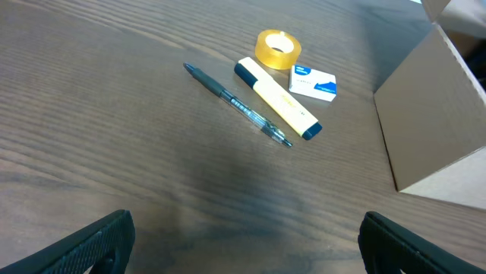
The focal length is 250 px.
What width must the gripper clear to close on the yellow highlighter? Reply in plain English. -> The physical width of the yellow highlighter comes out to 2.3 cm.
How far does the yellow highlighter extend at its longest? Reply in plain English. -> Taking its longest dimension, the yellow highlighter measures about 11.5 cm.
